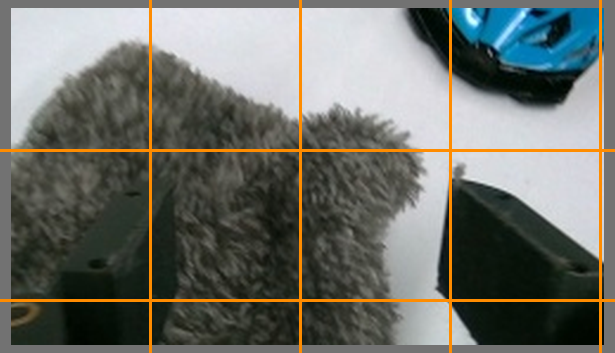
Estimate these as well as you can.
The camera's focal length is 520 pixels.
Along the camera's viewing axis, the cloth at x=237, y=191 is 13.3 centimetres out.
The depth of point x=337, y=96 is 18.2 centimetres.
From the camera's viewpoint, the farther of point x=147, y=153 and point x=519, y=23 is point x=519, y=23.
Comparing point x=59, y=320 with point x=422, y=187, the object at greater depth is point x=422, y=187.
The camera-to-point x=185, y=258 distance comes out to 11.8 centimetres.
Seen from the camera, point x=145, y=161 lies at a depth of 13.4 centimetres.
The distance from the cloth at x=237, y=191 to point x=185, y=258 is 2.3 centimetres.
